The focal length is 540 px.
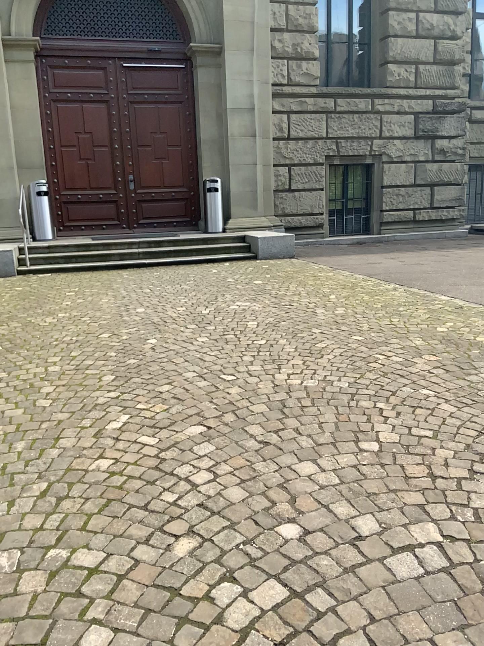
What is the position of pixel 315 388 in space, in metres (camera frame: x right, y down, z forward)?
(0.46, 0.45, 3.33)

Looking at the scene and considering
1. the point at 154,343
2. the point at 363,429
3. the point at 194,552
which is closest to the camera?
the point at 194,552

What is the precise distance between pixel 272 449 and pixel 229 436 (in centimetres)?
26

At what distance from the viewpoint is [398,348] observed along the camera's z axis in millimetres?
4152

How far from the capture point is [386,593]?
5.33 feet

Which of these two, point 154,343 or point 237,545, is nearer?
point 237,545

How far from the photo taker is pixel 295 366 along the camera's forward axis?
148 inches

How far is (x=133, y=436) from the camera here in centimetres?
274

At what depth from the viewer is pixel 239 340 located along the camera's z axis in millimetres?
4387

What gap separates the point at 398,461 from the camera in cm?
240

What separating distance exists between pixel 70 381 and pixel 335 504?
2.16 meters

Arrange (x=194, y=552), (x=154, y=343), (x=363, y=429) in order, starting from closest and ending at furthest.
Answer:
(x=194, y=552)
(x=363, y=429)
(x=154, y=343)

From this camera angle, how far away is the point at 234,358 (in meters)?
3.94

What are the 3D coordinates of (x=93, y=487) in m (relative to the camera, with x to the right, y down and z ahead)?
(-0.62, 0.72, 2.27)

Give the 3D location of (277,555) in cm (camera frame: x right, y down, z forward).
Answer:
(12, 80, 180)

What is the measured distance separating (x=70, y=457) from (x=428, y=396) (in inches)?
79.2

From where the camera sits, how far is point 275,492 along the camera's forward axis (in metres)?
2.19

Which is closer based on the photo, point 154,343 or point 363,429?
point 363,429

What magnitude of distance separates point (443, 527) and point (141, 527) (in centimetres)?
109

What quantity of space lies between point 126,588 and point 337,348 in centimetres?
278

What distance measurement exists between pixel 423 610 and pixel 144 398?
2.05 m

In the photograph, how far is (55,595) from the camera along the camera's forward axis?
165cm
